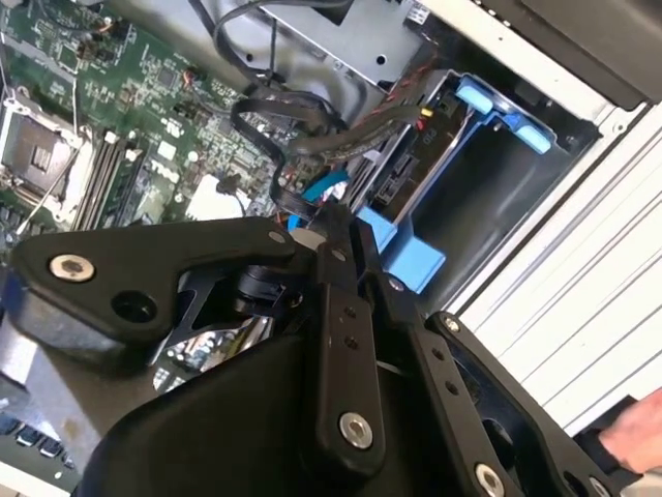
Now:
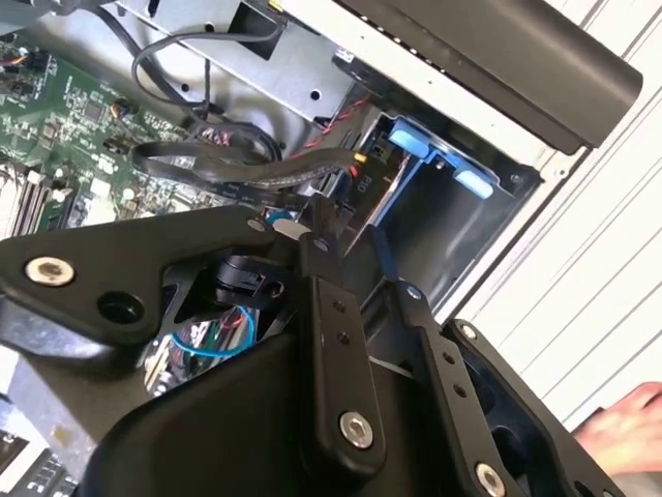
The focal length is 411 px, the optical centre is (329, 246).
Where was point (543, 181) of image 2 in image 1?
[601, 136]
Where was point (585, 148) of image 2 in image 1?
[645, 104]
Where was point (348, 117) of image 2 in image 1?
[409, 84]
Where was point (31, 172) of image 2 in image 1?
[108, 132]
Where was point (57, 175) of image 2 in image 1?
[130, 136]
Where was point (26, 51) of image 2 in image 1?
[110, 20]
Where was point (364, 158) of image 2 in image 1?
[431, 113]
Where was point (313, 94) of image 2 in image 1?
[379, 59]
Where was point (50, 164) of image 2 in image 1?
[123, 126]
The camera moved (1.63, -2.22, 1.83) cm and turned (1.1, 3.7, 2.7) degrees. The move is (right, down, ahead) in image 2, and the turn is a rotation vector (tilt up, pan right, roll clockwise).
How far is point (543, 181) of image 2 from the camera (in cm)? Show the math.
Match in image 1: (601, 136)
Lens distortion: small
Corrected for the turn = (601, 136) rotated by (-1.1, -3.7, -2.7) degrees = (558, 137)
Disparity in y = 137 - 181 = -44 px
Pixels from centre = 137 - 246 = -109 px
Depth = (focal length * move down - pixels from centre * move ahead) / disparity = (411 * (-2.22) - (-109) * 1.83) / (-44) = (-912.42 - (-199.47)) / (-44) = -712.95 / (-44) = 16.2 cm
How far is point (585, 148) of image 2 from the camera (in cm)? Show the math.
Match in image 1: (645, 104)
Lens distortion: small
Corrected for the turn = (645, 104) rotated by (-1.1, -3.7, -2.7) degrees = (597, 106)
Disparity in y = 106 - 148 = -42 px
Pixels from centre = 106 - 246 = -140 px
Depth = (focal length * move down - pixels from centre * move ahead) / disparity = (411 * (-2.22) - (-140) * 1.83) / (-42) = (-912.42 - (-256.2)) / (-42) = -656.22 / (-42) = 15.6 cm
